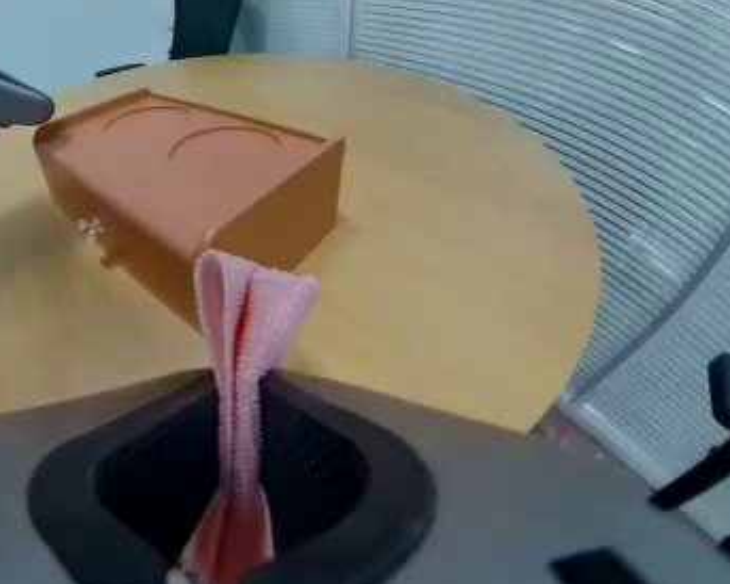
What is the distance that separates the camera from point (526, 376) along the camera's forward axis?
0.213 meters

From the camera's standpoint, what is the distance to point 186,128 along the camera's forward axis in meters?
0.205

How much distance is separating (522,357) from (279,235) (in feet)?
0.576

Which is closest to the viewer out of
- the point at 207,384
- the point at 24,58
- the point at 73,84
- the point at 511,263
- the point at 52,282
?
the point at 207,384

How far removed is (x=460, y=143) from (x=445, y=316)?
30.8cm

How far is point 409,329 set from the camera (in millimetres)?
218

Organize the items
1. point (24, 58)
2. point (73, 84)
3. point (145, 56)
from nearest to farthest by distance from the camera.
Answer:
point (24, 58) → point (73, 84) → point (145, 56)

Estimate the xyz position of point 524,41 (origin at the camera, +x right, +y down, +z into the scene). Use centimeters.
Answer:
(40.4, -51.7, 60.0)

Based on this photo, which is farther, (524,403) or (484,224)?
(484,224)

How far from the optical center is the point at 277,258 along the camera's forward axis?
0.195 m

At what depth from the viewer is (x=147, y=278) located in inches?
6.68

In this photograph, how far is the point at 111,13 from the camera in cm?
87.1

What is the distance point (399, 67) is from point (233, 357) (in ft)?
3.201

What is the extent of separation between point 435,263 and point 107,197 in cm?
23.8

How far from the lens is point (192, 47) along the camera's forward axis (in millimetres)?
965

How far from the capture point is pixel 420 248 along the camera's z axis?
27.2 cm

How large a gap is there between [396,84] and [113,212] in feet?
2.154

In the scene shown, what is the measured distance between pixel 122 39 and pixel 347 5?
134.2 cm

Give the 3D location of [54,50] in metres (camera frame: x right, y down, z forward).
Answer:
(-1.476, -1.167, 0.782)

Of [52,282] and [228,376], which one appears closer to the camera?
[228,376]

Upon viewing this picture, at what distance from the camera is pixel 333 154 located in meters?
0.203

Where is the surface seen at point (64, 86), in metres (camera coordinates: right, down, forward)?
(-1.530, -1.046, 0.954)

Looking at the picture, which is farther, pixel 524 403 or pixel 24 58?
pixel 24 58
